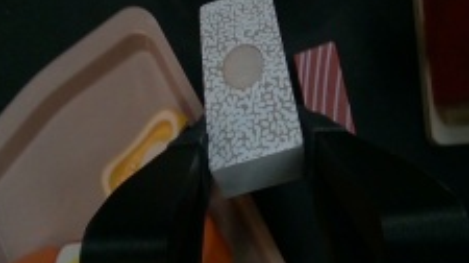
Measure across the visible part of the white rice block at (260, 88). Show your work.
True size ≈ 3.4 cm
Endpoints: (205, 100), (291, 82)
Size in pixels = √((291 − 205)² + (100 − 82)²) = 88 px
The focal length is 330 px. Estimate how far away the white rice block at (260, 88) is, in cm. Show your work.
Depth = focal length × true size ÷ size in pixels = 330 × 3.4 ÷ 88 = 12.8 cm
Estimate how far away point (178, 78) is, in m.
0.194
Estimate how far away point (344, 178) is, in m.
0.091
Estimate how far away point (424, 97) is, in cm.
19.4
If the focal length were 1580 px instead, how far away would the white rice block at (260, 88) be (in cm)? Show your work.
Depth = focal length × true size ÷ size in pixels = 1580 × 3.4 ÷ 88 = 61.0 cm
